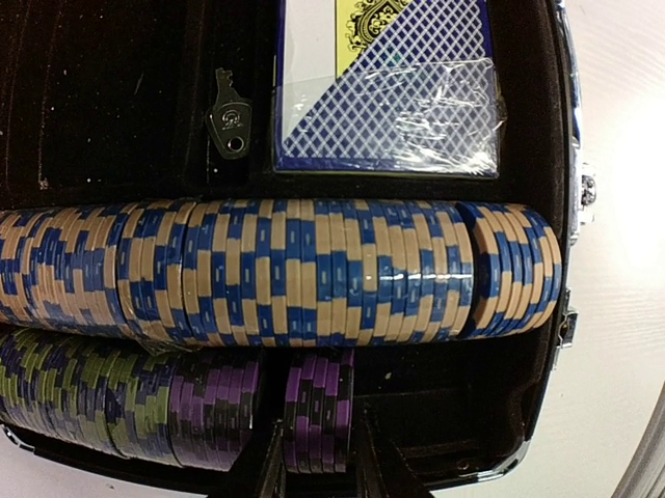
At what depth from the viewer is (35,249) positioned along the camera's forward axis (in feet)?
0.24

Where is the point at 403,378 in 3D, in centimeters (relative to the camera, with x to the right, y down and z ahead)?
(3.0, 5.0, 12.2)

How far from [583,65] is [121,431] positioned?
0.22 meters

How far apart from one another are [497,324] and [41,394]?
135mm

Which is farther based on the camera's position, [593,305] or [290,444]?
[593,305]

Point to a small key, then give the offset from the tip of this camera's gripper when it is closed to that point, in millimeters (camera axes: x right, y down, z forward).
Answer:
(231, 119), offset (-29, -93, 15)

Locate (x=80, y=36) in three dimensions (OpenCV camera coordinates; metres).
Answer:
(-0.096, -0.082, 0.101)

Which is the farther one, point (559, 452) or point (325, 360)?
point (559, 452)

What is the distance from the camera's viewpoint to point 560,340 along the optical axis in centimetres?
9.2

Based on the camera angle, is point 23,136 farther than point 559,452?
No

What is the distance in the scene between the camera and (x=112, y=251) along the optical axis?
0.07 m

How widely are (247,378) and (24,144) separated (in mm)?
120

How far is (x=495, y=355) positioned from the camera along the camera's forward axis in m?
0.10

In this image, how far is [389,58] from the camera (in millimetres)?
89

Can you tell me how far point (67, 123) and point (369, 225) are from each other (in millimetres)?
118

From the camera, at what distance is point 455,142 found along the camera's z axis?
0.302 ft

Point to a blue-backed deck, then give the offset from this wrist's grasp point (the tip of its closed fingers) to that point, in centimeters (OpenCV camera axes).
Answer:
[384,93], offset (1.7, -9.4, -0.3)

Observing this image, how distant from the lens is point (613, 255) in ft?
0.42

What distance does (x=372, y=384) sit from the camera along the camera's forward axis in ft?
0.40
